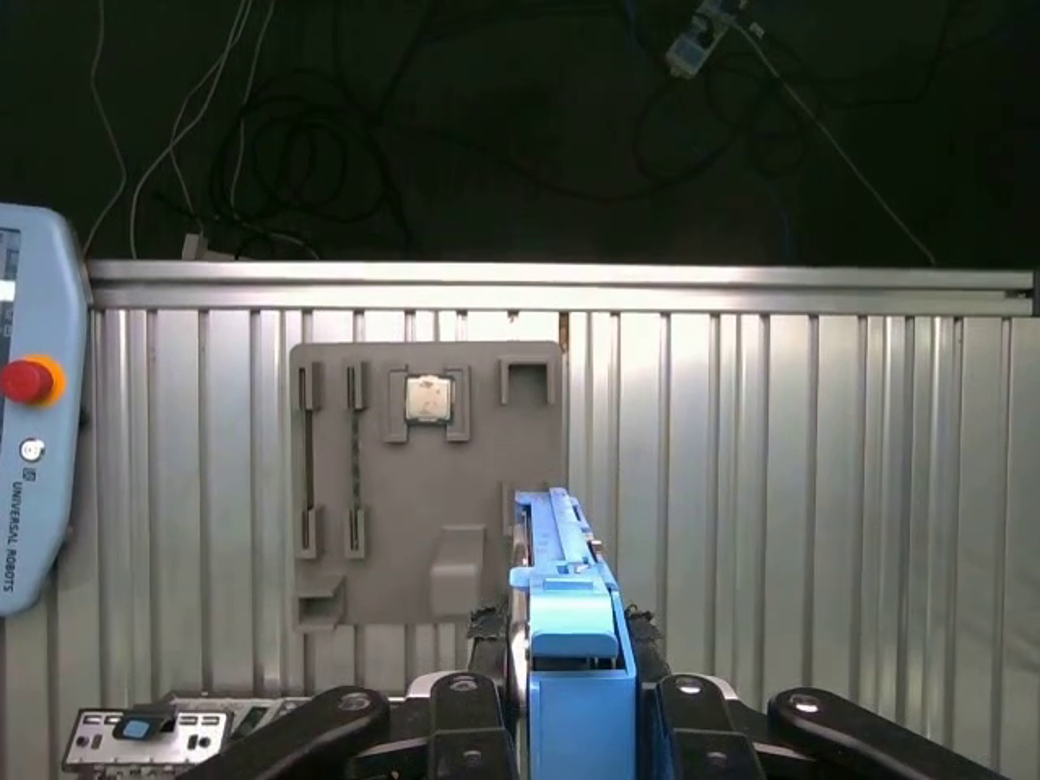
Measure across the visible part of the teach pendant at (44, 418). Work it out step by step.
Physical size ~ 27.0 cm
Edge pixels: (44, 208), (44, 582)
Apparent size = 582 - 208 = 374 px
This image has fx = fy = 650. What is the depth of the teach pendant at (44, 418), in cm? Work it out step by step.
Distance from the camera = focal length * physical size / apparent size = 650 * 27.0 / 374 = 46.9 cm
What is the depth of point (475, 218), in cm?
130.1
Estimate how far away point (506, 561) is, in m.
0.495
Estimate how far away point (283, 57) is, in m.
1.287
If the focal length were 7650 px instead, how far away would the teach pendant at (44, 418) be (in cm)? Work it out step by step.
Distance from the camera = focal length * physical size / apparent size = 7650 * 27.0 / 374 = 552.3 cm
